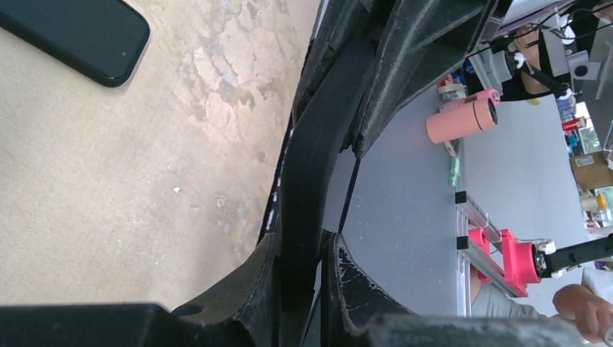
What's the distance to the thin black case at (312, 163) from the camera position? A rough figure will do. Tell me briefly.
It's 0.08m away.
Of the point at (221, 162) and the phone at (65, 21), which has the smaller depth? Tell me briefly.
It looks like the phone at (65, 21) is nearer.
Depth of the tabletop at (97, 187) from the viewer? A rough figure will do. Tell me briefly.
0.26m or so.
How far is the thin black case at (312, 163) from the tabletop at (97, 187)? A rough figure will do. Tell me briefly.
Roughly 0.23m.
